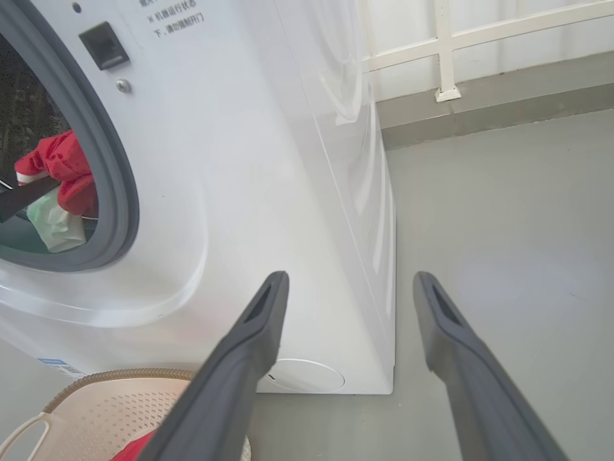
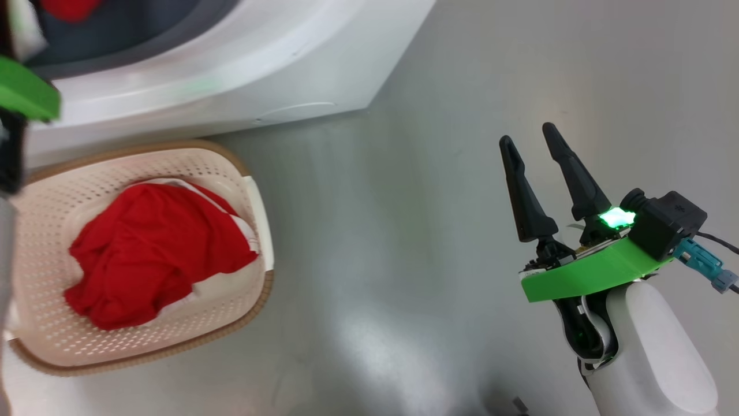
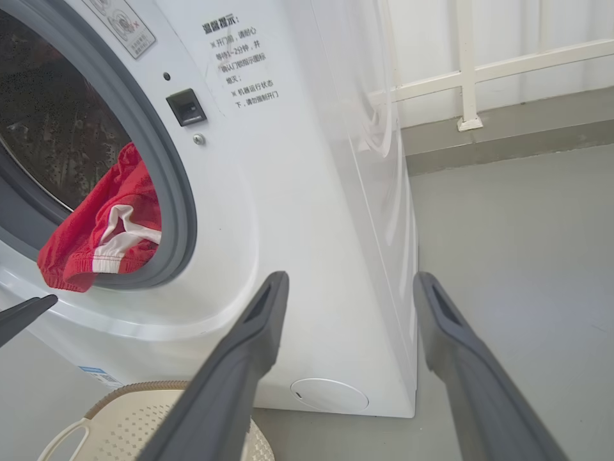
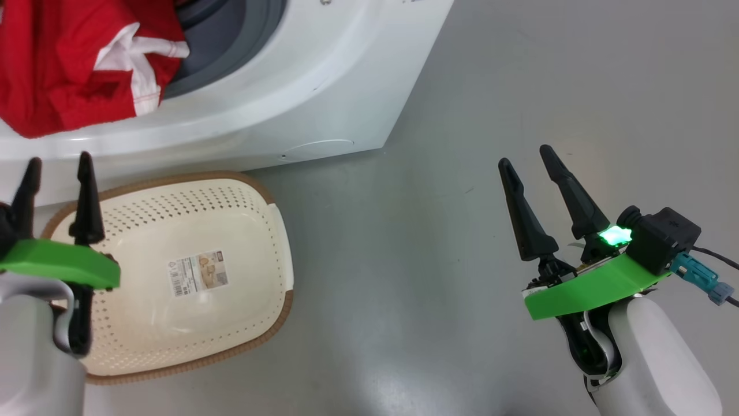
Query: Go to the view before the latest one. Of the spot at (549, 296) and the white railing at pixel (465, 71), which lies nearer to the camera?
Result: Comparing the spot at (549, 296) with the white railing at pixel (465, 71), the nearer to the camera is the spot at (549, 296).
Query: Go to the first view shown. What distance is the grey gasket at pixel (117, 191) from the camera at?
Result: By my estimate, the grey gasket at pixel (117, 191) is 24.8 cm from the camera.
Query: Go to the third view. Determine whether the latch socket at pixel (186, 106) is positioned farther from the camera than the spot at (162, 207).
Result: no
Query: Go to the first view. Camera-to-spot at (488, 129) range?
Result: The spot at (488, 129) has a depth from the camera of 74.4 cm.
